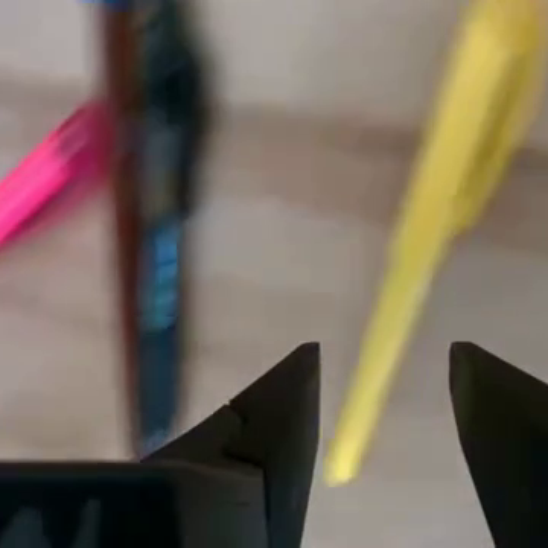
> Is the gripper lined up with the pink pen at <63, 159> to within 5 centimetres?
No
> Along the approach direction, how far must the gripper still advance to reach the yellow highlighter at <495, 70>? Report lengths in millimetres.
Around 5 millimetres
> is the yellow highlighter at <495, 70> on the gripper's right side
Yes
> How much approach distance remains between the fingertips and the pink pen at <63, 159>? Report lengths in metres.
Around 0.034 metres
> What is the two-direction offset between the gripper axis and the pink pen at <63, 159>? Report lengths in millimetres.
82 millimetres to the left, then 40 millimetres up
